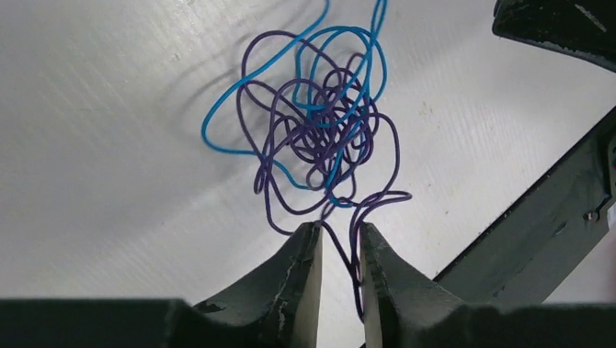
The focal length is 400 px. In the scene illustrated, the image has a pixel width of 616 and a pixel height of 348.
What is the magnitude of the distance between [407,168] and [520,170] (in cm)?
11.3

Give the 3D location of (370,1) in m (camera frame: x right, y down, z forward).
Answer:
(0.031, -0.087, 0.200)

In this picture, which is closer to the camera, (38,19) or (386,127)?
(38,19)

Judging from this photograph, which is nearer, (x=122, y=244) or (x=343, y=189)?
(x=122, y=244)

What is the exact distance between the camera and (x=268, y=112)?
7.66 inches

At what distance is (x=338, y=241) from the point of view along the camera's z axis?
0.237 metres

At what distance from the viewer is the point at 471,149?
10.29 inches

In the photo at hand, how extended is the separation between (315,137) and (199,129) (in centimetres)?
5.7

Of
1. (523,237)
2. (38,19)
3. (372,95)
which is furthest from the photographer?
(523,237)

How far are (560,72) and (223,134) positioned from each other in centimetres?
24.9

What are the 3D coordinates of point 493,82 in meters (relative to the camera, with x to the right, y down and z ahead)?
(0.120, -0.060, 0.252)

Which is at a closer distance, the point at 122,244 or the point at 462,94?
the point at 122,244

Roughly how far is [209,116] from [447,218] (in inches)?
6.89

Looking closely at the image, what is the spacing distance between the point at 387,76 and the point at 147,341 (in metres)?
0.203

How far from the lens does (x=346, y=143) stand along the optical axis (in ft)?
0.689

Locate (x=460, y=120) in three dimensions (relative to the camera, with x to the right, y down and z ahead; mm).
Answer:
(97, -34, 250)

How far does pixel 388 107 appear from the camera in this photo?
22.3 centimetres

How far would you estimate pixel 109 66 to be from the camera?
0.534 feet

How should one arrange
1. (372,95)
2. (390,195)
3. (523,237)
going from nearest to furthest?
(372,95), (390,195), (523,237)

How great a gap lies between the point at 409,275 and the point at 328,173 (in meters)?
0.126

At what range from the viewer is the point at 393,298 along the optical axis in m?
0.077

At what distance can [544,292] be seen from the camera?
0.369 metres

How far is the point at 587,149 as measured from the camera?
12.96 inches
